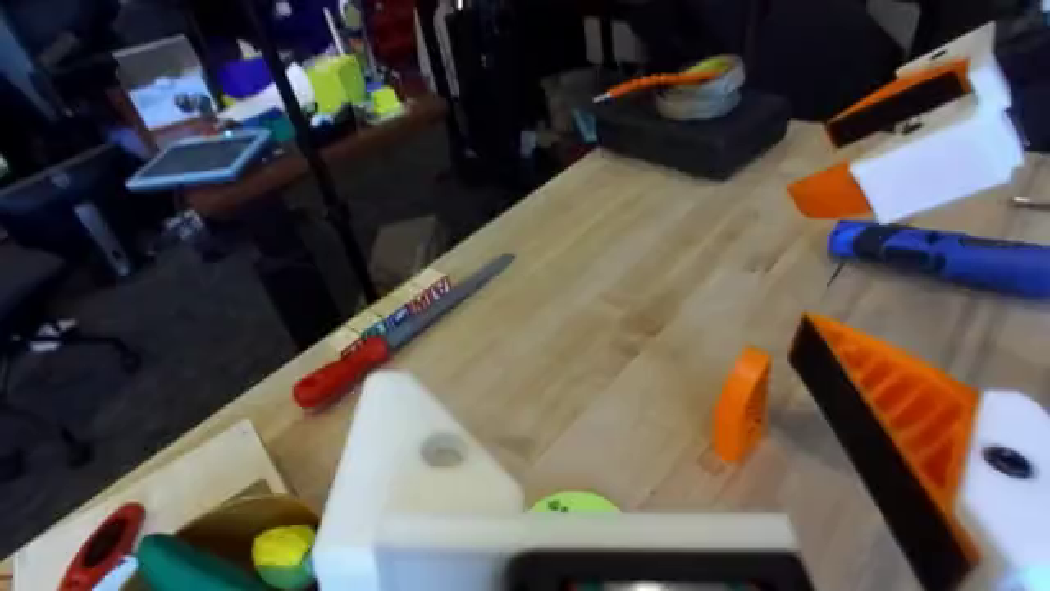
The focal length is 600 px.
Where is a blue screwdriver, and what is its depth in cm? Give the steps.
Pixel: (942, 260)
Opposite edges: (937, 277), (943, 231)
Apparent span = √((943 - 937)² + (277 - 231)²) = 46 px
Physical span ≈ 4.4 cm
Distance = focal length × physical span / apparent span = 600 × 4.4 / 46 = 57.4 cm
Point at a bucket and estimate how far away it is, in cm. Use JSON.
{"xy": [246, 534], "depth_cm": 40.2}
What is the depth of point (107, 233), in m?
2.672
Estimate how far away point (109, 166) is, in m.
2.640
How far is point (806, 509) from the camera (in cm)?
42.3
